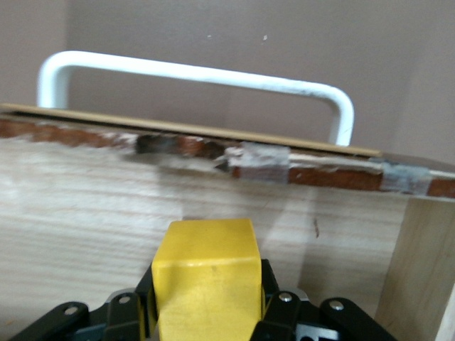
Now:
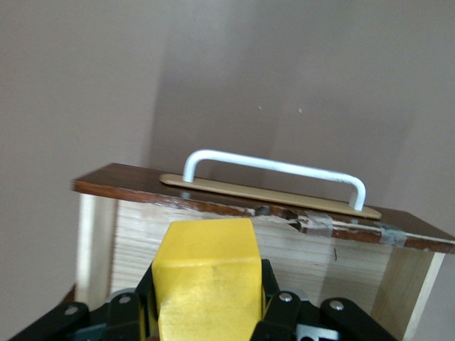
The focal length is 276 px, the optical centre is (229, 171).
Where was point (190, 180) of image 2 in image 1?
[49, 103]
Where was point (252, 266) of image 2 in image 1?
moved
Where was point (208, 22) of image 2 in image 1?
out of view
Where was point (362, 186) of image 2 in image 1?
[347, 102]
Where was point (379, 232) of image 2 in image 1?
[380, 170]
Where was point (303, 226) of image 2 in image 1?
[233, 164]
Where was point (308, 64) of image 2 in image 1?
out of view
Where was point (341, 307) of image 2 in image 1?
on the gripper
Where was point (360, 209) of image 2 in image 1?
[345, 143]
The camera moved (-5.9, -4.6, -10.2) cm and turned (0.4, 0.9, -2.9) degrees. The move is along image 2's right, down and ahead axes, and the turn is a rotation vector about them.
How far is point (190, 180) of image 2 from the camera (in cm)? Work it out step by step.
In image 1: (49, 103)
Lens distortion: small
With the camera's turn undone = (49, 103) rotated by (-0.4, -0.9, 2.9) degrees = (47, 95)
Shift in x = 47 − 190 = -143 px
Pixels from centre = 47 − 229 = -182 px
Depth = (focal length × move right − pixels from centre × move ahead) ÷ shift = (276 × (-5.9) − (-182) × (-10.2)) ÷ (-143) = (-1628.4 − 1856.4) ÷ (-143) = -3484.8 ÷ (-143) = 24.4 cm
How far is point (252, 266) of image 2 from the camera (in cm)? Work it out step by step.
In image 1: it moved, so can't triangulate
Depth ≈ 12.1 cm
